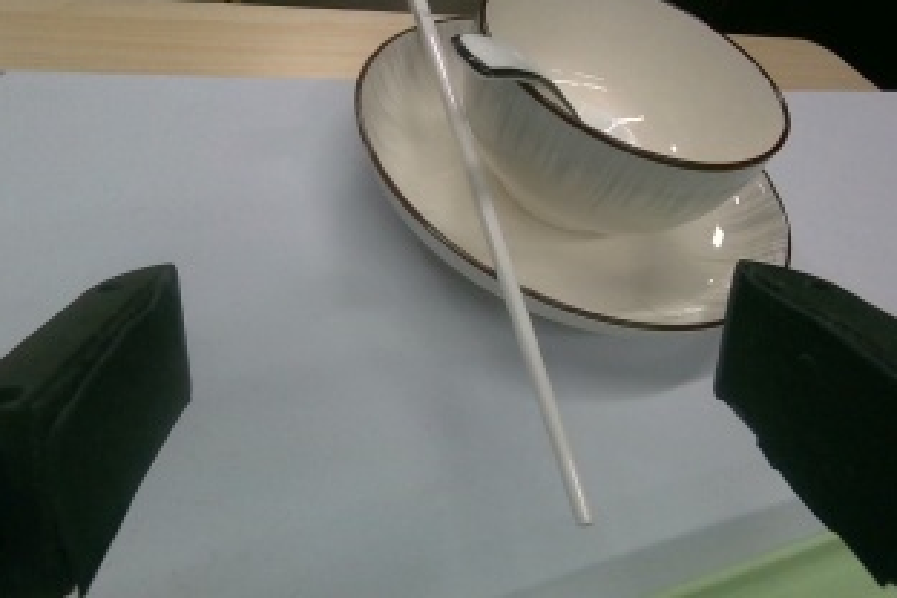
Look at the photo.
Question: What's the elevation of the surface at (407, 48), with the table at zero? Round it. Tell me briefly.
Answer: It's 1 inch up.

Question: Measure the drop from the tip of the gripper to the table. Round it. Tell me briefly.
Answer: The tips are 3 inches up.

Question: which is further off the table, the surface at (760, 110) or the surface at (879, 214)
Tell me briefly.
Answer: It's the surface at (760, 110).

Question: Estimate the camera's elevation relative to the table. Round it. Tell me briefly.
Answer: It's 7 inches up.

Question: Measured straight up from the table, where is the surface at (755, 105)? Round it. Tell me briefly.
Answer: It's 3 inches up.

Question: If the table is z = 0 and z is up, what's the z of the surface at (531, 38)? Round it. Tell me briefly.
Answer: Its height is 2 inches.

